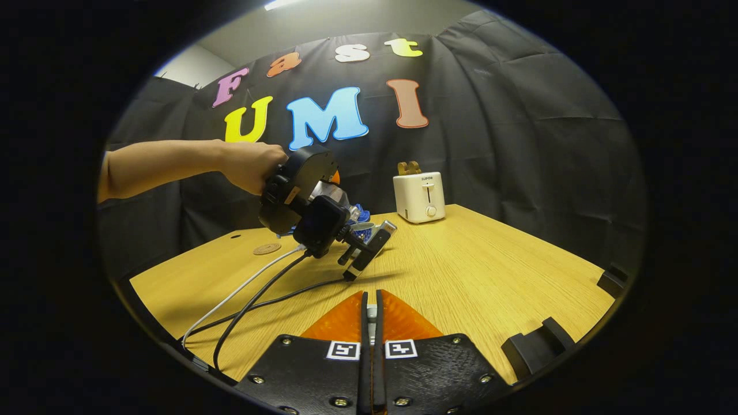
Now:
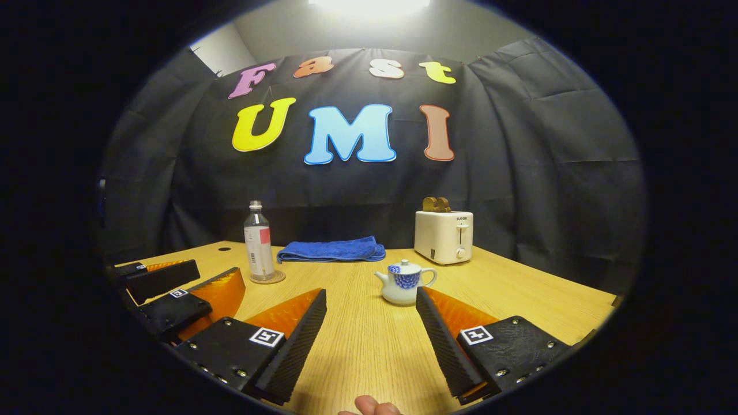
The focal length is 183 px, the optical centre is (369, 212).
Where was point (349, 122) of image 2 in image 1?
[323, 108]
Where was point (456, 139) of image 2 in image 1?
[428, 106]
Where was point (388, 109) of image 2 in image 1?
[357, 90]
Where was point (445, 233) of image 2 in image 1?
[413, 193]
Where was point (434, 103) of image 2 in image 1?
[402, 77]
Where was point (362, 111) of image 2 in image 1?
[333, 96]
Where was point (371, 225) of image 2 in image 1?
[356, 195]
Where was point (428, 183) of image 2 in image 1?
[404, 149]
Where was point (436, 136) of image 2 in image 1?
[406, 107]
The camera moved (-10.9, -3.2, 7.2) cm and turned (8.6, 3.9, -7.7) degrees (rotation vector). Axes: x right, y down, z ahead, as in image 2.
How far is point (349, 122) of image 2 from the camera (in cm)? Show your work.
Same point in image 1: (323, 108)
Lens distortion: too large to triangulate
Depth by eye ≈ 66.3 cm
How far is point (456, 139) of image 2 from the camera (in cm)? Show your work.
Same point in image 1: (428, 106)
Lens distortion: too large to triangulate
Depth by eye ≈ 71.0 cm
